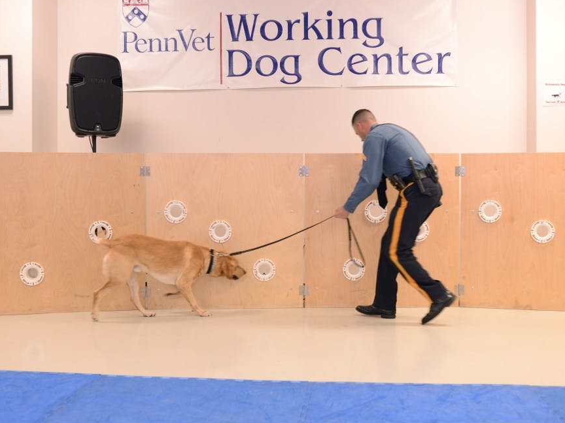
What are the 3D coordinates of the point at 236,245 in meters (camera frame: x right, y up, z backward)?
(-0.39, -0.29, -4.82)

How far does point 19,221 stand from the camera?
4606 mm

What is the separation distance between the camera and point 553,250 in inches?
185

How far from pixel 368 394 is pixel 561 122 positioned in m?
4.07

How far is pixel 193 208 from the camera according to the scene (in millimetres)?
4799

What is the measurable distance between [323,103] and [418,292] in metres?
2.36

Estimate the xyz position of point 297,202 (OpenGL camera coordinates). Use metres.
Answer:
(0.12, 0.08, -4.86)

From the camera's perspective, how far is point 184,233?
479 centimetres

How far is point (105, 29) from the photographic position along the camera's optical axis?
19.8 ft

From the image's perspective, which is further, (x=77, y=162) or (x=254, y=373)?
(x=77, y=162)

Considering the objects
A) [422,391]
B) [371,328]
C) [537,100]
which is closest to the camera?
[422,391]

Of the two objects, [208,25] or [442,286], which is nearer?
[442,286]

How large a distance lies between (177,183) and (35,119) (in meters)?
1.91

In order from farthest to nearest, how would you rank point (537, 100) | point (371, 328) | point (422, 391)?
point (537, 100)
point (371, 328)
point (422, 391)

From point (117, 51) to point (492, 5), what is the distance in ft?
12.7

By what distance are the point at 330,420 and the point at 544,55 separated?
460cm

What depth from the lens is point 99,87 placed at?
17.4 ft

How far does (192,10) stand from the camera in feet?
19.3

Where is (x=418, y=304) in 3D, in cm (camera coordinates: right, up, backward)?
(116, -80, -490)

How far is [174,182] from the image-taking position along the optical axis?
189 inches

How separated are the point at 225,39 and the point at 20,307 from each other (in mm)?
3225

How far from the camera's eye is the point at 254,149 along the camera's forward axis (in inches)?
235
